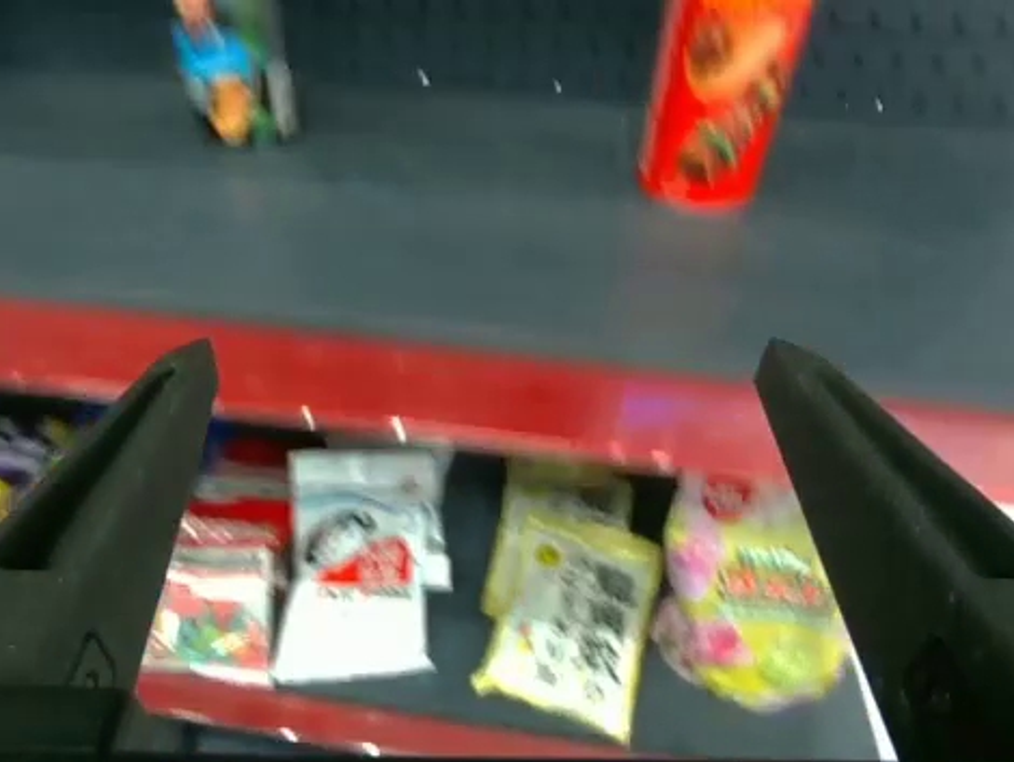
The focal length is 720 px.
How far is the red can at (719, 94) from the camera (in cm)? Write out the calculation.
Actual span ≈ 6.4 cm
Edge pixels: (654, 77), (779, 111)
Span in the image = sqrt((779 - 654)^2 + (111 - 77)^2) = 130 px
Distance = focal length * actual span / span in the image = 720 * 6.4 / 130 = 35.4 cm
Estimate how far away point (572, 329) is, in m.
0.311
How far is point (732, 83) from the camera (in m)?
0.344
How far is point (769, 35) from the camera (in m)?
0.329
